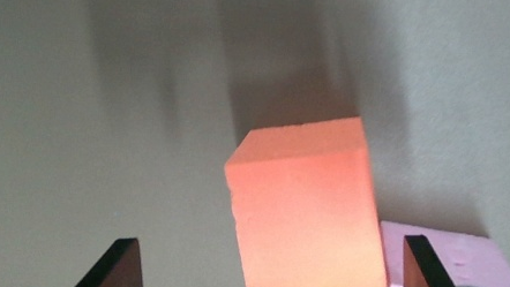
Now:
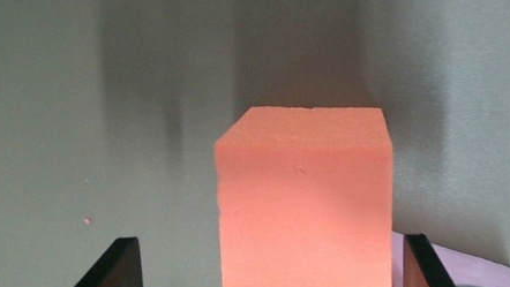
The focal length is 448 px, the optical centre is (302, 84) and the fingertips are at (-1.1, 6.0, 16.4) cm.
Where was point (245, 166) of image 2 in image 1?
[251, 180]
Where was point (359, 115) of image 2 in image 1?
[341, 126]
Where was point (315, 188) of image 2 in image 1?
[311, 190]
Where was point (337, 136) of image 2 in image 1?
[323, 146]
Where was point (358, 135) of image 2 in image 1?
[341, 143]
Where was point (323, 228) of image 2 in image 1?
[322, 223]
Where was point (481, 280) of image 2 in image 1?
[465, 253]
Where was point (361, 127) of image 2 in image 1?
[343, 135]
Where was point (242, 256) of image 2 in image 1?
[258, 254]
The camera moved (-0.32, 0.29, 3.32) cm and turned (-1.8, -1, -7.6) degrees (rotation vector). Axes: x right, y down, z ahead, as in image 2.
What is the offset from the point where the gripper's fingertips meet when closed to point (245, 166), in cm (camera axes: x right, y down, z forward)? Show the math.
In image 1: (251, 180)
Lens distortion: small
Corrected for the turn = (251, 180) rotated by (1.8, 1, 7.6) degrees = (248, 158)
Shift in y = 158 - 166 = -8 px, too small to triangulate
Depth by eye ≈ 14.5 cm
Right of the camera = (x - centre x) × depth / focal length = (245 - 302) × 14.5 / 448 = -1.8 cm
Down from the camera = (y - centre y) × depth / focal length = (166 - 84) × 14.5 / 448 = 2.7 cm
From the fingertips = (right, down, depth) - fingertips = (-1.8, 2.7, 14.5) - (-1.1, 6.0, 16.4) = (-0.7, -3.3, -1.9) cm
Between the fingers? no
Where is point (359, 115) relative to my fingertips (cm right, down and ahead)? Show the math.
In image 1: (341, 126)
Lens distortion: small
Corrected for the turn = (341, 126) rotated by (1.8, 1, 7.6) degrees = (344, 117)
Shift in x = 344 - 359 = -15 px
Pixels from centre = 344 - 302 = 42 px
Depth = (focal length × move right - pixels from centre × move ahead) / shift = (448 × (-0.32) - 42 × 3.32) / (-15) = (-143.36 - 139.44) / (-15) = -282.8 / (-15) = 18.9 cm
Right of the camera = (x - centre x) × depth / focal length = (359 - 302) × 18.9 / 448 = 2.4 cm
Down from the camera = (y - centre y) × depth / focal length = (115 - 84) × 18.9 / 448 = 1.3 cm
From the fingertips = (right, down, depth) - fingertips = (2.4, 1.3, 18.9) - (-1.1, 6.0, 16.4) = (3.5, -4.7, 2.5) cm
Between the fingers? no
